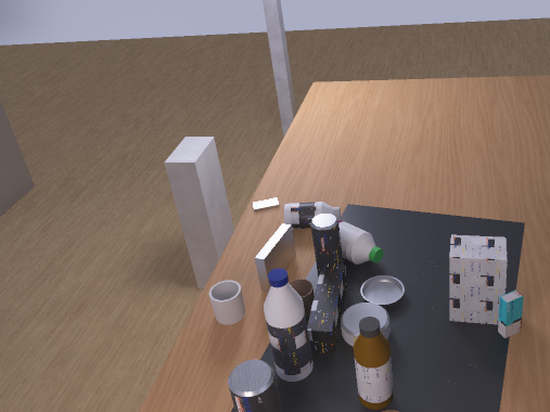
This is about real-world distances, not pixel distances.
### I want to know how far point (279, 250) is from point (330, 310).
20 cm

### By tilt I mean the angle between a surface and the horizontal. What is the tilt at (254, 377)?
0°

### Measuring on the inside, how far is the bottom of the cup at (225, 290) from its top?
6 cm

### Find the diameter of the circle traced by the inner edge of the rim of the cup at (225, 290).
5 cm

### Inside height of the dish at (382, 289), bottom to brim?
1 cm

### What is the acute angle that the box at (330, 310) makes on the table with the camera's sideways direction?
77°

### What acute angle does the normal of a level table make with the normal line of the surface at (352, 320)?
0°

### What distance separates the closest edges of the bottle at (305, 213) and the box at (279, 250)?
7 cm

